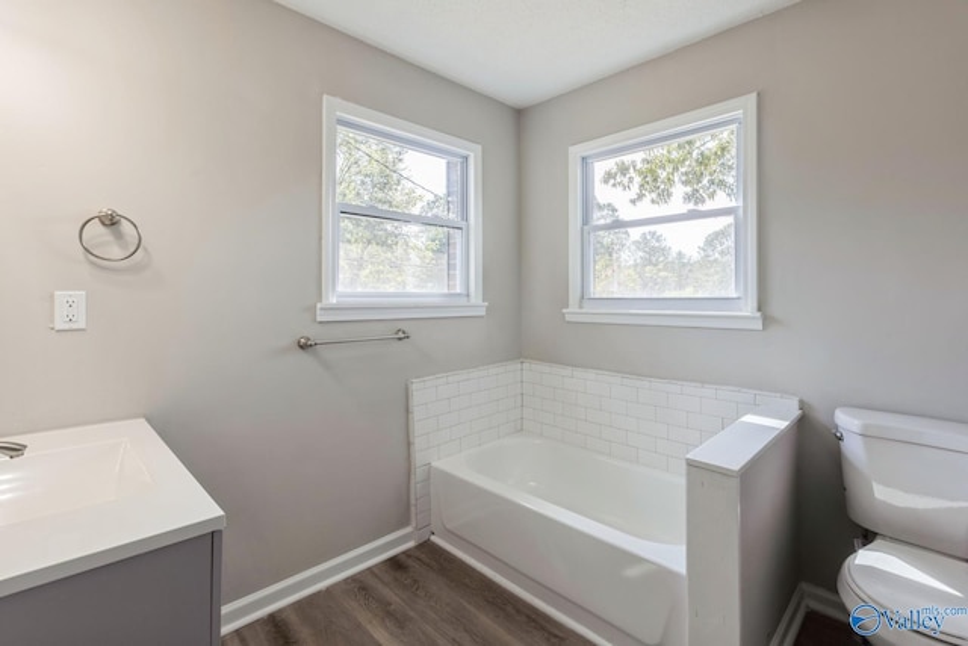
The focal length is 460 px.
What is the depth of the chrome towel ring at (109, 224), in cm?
152.9
